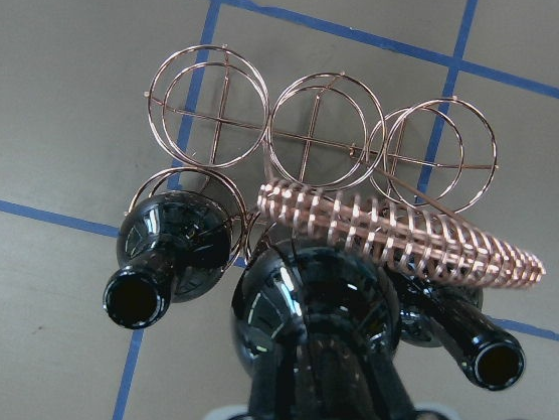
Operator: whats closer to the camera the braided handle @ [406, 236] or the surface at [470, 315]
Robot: braided handle @ [406, 236]
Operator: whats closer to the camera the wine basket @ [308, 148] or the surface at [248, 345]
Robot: surface at [248, 345]
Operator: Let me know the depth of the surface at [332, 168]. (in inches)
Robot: 17.8
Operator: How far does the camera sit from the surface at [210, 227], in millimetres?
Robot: 288
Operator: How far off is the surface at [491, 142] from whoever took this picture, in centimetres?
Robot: 45.5
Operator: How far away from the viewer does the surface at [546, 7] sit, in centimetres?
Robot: 44.2
